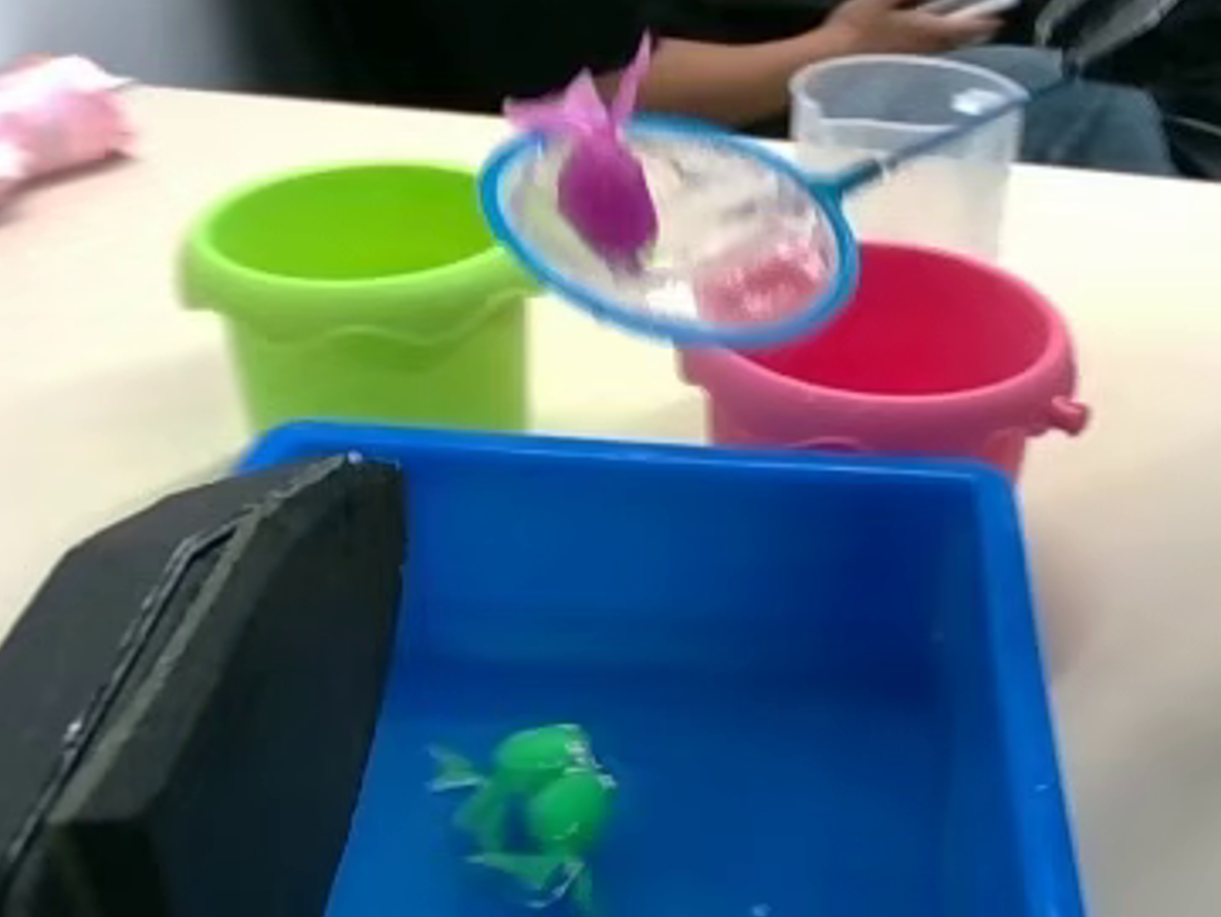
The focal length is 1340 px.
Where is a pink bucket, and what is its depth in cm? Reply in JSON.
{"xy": [948, 360], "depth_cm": 38.9}
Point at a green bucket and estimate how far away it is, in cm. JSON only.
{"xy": [370, 296], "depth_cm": 37.0}
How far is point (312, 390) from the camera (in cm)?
39.8
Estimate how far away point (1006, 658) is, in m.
0.270
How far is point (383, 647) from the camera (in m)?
0.093
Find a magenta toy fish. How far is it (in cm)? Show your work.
Location: (610, 208)
Edges: (579, 79), (654, 234)
Apparent size = sqrt((654 - 579)^2 + (234 - 79)^2) = 172 px
True size: about 4.2 cm
Depth = focal length * true size / apparent size = 1340 * 4.2 / 172 = 32.7 cm
